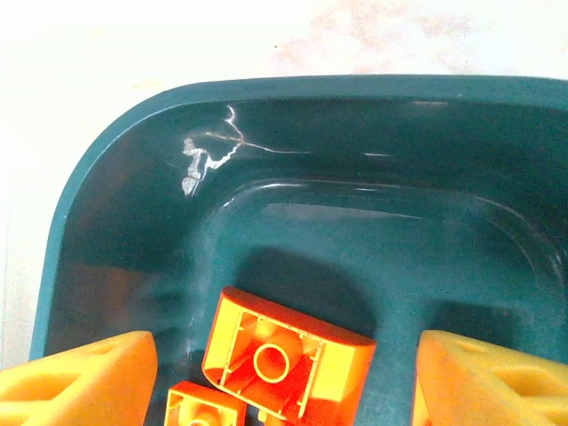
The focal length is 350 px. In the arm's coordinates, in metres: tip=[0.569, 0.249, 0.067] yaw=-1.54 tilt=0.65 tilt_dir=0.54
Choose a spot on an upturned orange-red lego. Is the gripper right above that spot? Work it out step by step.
Upturned orange-red lego: pixel (285, 355)
Going straight down, the gripper lands at: (316, 326)
Offset right in the picture: about -0.009 m
Offset up in the picture: about -0.009 m
Picture right, in the arm's axes = (cos(yaw), sin(yaw)) = (cos(-1.54), sin(-1.54)) = (0.031, -1.000)
Picture up, in the arm's axes = (-sin(yaw), cos(yaw)) = (1.000, 0.031)
Move = offset right * picture right + offset up * picture up = -0.009 * (0.031, -1.000) + (-0.009) * (1.000, 0.031) = (-0.009, 0.009) m
New position = tip + move = (0.569, 0.249) + (-0.009, 0.009) = (0.560, 0.258) m
Distance to move = sqrt((-0.009)^2 + 0.009^2) = 0.013 m
Lined up (within 0.02 m)? 0.013 < 0.02, so yes
